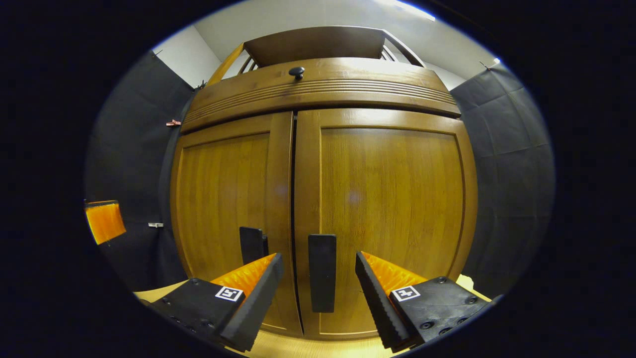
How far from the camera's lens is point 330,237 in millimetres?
151

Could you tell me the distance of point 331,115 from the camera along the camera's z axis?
20.2 centimetres

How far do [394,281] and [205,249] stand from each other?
29.6 cm

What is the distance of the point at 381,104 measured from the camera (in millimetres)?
201

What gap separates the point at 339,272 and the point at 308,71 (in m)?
0.378

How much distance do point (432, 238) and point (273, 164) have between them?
9.84 inches

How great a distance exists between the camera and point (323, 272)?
145mm

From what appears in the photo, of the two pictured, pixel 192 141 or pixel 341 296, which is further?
pixel 192 141

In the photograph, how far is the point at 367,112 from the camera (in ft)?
0.642

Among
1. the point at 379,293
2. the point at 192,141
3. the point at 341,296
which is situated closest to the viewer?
the point at 379,293

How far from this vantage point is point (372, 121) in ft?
0.633

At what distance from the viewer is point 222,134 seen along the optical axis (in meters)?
0.223

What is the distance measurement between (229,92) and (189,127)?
12.1 centimetres

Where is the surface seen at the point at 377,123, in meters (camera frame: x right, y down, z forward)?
(0.080, -0.091, 0.192)

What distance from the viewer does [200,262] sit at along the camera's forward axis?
0.694 ft

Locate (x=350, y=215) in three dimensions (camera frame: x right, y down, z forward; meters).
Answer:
(0.038, 0.044, 0.186)

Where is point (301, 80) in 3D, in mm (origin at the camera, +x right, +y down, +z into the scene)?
(-30, -205, 224)

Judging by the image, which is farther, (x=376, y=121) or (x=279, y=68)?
(x=279, y=68)

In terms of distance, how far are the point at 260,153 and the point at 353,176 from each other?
13.4cm

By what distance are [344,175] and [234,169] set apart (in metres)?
0.161

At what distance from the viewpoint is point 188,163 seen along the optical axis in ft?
0.744

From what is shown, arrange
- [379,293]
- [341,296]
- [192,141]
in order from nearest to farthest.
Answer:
[379,293] < [341,296] < [192,141]

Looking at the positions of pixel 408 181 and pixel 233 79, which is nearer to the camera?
pixel 408 181
